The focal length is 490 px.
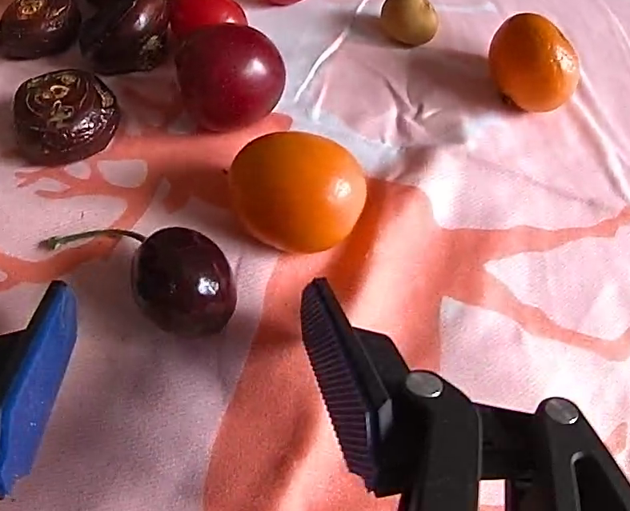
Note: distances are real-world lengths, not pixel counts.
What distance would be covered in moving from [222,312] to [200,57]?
84 mm

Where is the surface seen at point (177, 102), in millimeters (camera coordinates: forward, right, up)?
(176, -52, 58)

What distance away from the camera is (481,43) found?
211mm

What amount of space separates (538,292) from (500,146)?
0.195ft

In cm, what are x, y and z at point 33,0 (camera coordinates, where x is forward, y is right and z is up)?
(17.5, -12.5, 11.5)

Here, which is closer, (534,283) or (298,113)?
(534,283)

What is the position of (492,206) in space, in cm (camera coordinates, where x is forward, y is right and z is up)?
(16.6, 6.3, 1.5)

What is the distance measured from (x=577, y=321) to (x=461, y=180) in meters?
0.065

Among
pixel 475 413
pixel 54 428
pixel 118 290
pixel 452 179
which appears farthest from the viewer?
pixel 452 179

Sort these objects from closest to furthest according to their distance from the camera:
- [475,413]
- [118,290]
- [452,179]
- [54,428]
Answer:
[475,413]
[54,428]
[118,290]
[452,179]

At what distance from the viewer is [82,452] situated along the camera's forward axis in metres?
0.116

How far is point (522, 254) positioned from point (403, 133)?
63 millimetres

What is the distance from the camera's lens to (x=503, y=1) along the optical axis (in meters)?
0.232

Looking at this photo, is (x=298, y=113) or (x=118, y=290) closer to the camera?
(x=118, y=290)

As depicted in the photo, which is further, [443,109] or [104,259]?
[443,109]

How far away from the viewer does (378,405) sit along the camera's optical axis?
0.083 meters

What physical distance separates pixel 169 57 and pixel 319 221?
0.358ft

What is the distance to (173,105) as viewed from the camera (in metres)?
0.176

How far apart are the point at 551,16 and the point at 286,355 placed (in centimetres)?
23.2

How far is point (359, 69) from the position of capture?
0.638ft

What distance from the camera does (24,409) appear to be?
0.242 feet

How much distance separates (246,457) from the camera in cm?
12.2

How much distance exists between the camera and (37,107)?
143 mm
